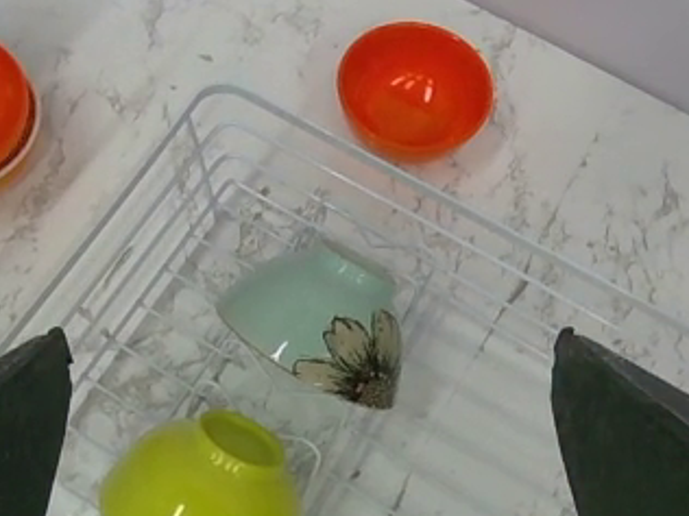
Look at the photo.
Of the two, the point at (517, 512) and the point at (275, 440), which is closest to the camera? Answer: point at (275, 440)
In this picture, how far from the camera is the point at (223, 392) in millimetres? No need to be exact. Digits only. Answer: 563
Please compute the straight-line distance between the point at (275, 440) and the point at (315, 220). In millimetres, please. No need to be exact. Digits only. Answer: 195
